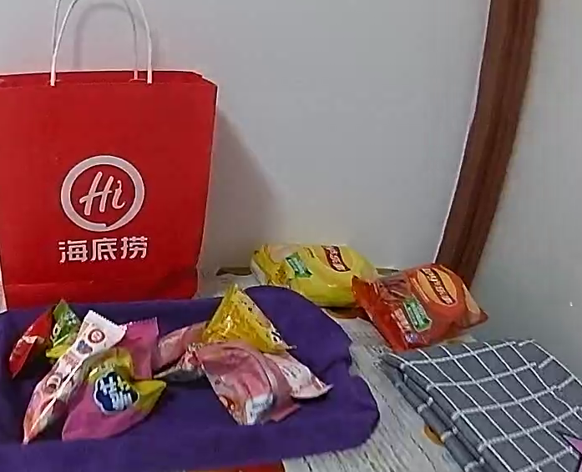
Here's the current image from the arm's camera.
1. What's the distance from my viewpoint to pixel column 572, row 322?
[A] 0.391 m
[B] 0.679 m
[B]
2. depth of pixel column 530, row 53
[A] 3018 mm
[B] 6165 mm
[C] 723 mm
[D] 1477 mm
[C]
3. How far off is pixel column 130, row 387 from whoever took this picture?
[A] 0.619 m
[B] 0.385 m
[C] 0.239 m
[B]
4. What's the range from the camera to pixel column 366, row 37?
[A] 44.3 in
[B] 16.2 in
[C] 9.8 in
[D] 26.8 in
[D]
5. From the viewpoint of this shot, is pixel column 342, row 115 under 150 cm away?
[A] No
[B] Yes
[B]
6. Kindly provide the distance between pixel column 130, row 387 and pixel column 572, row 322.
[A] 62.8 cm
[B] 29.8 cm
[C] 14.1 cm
[A]
